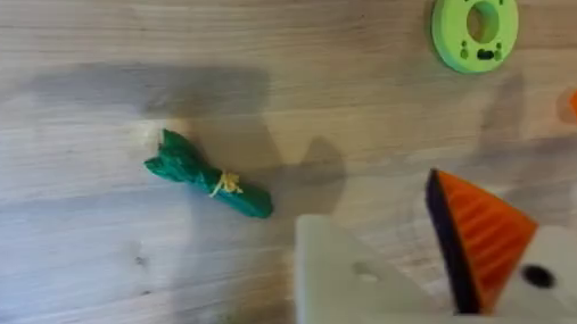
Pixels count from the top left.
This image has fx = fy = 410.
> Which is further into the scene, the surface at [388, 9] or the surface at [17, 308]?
the surface at [388, 9]
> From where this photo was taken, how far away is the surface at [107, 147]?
31.5 cm
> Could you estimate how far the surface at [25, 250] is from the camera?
30.7 cm
